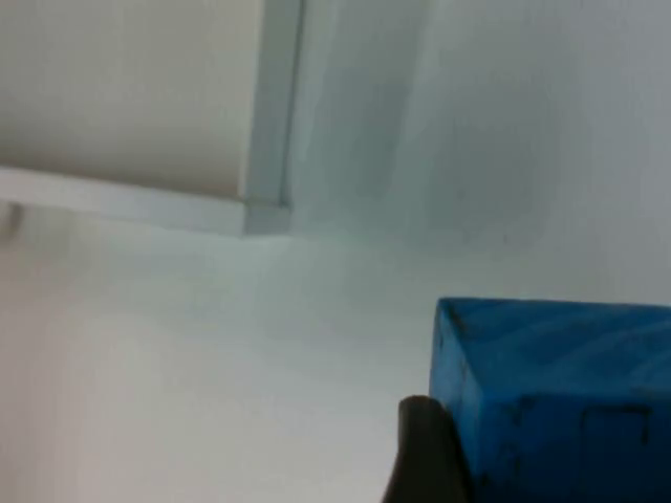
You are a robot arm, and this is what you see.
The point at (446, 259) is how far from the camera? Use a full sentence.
From where the picture was taken, the point at (446, 259) is about 27.3 cm away.
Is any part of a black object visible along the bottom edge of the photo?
Yes, a dark rounded piece shows at the bottom edge.
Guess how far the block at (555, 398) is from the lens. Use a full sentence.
From the viewpoint of this photo, the block at (555, 398) is 8.4 cm away.
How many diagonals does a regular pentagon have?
Five diagonals
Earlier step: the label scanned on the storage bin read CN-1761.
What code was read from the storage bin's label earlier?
CN-1761
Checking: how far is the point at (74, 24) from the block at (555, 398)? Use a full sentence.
From the point at (74, 24) to the block at (555, 398) it is 29.1 cm.
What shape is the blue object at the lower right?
It is boxy, with flat faces and fairly straight edges.
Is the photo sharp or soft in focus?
It is rather soft and blurry, with little fine detail.
